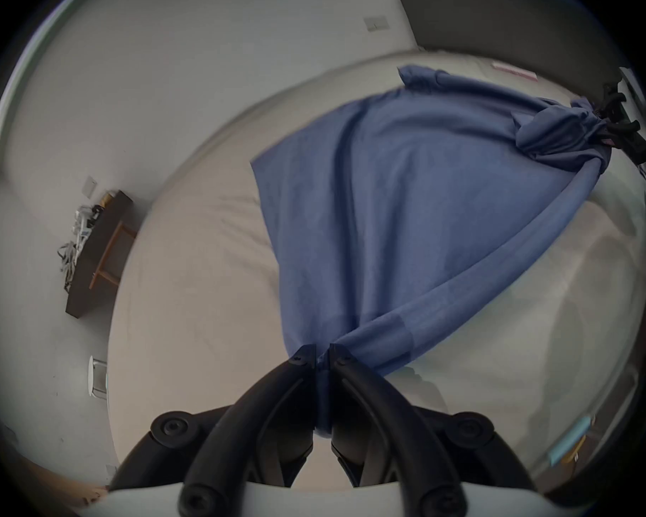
Pixel <274, 349> — depth?
17.2cm
How far is pixel <210, 277> from where the picture was taken?
26.4cm
Can you tell me which is farther away, pixel <231, 355> or pixel <430, 321>?
pixel <231, 355>
What distance separates pixel <190, 248> from the camera?
33.9cm
What is the distance between the camera and pixel <463, 141>?
18.3cm
How distant is pixel <190, 248> from pixel <463, 141>?
47.9cm
